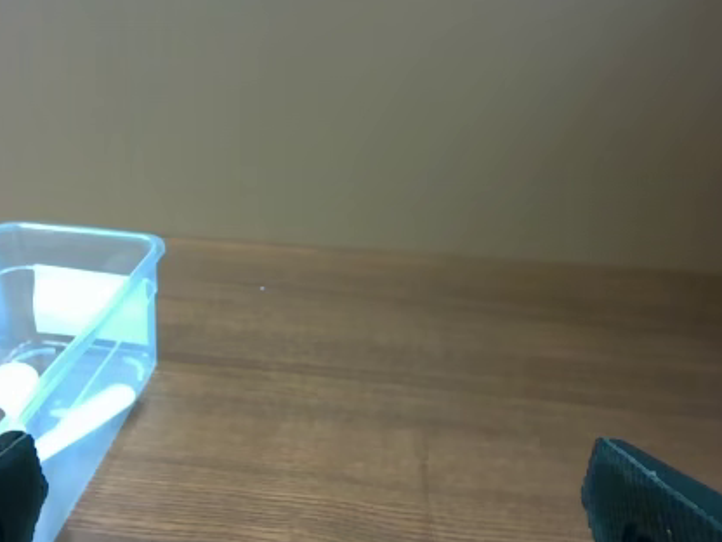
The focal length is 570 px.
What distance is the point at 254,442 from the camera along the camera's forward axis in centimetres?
35.8

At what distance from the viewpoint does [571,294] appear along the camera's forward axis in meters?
0.59

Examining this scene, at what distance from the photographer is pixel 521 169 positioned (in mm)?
608

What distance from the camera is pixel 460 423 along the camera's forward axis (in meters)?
0.40

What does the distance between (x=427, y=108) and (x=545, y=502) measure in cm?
38.1

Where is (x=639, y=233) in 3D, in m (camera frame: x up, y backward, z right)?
(0.042, -0.650, 0.307)

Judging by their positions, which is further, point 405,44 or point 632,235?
point 632,235

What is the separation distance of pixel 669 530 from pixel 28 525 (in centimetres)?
9.5

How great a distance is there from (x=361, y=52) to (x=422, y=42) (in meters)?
0.06

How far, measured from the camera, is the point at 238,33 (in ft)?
1.74

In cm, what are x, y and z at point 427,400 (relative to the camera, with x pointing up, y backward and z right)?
(-9.3, -41.4, 4.7)

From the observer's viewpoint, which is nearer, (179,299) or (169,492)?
(169,492)

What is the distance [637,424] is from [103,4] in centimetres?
57.8

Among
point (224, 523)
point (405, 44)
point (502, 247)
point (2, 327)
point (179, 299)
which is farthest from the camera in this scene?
point (502, 247)

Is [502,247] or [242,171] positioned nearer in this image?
[242,171]

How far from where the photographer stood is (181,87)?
54.9cm

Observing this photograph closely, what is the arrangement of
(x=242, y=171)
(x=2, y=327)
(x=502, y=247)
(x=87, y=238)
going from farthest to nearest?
(x=502, y=247), (x=242, y=171), (x=2, y=327), (x=87, y=238)

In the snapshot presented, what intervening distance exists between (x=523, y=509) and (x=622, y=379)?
7.03 inches

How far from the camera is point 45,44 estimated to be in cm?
52.2

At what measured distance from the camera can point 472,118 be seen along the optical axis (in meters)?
0.58

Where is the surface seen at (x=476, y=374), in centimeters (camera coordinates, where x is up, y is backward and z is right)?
(-8.0, -44.9, 8.8)

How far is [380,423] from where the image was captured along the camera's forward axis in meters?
0.39

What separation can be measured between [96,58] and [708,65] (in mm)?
600
